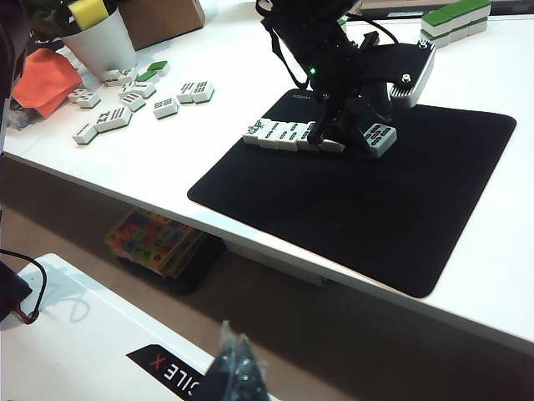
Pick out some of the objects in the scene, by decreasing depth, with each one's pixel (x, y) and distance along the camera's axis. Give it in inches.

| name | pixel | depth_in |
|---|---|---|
| cardboard box | [148, 22] | 40.8 |
| white plant pot | [106, 46] | 36.2 |
| black mat | [395, 220] | 16.8 |

